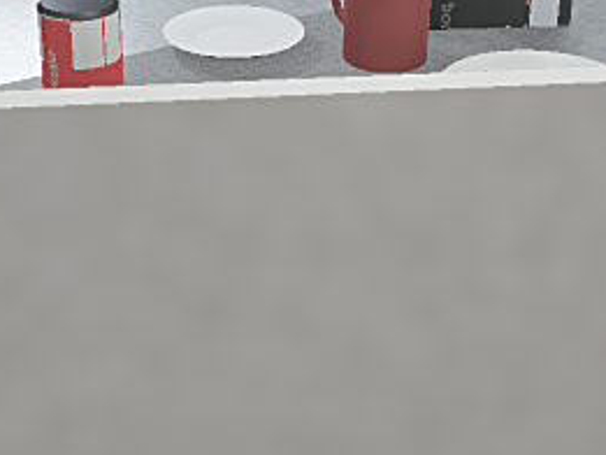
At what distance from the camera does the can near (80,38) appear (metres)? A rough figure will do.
1.2 m
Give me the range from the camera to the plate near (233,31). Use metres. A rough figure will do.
1.4 m
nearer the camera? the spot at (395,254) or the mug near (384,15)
The spot at (395,254)
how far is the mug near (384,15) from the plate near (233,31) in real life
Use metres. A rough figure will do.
0.2 m
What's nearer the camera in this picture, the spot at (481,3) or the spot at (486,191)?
The spot at (486,191)
